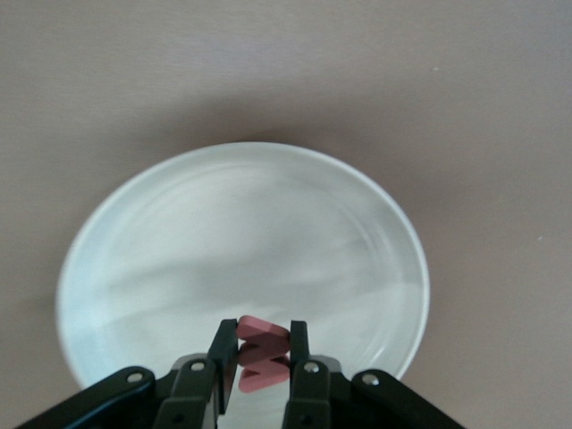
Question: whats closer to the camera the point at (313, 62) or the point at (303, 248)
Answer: the point at (313, 62)

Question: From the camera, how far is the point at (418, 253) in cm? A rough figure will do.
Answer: about 19 cm

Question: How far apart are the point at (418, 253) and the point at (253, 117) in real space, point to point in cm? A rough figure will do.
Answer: about 11 cm

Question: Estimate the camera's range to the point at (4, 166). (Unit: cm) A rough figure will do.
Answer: about 17 cm

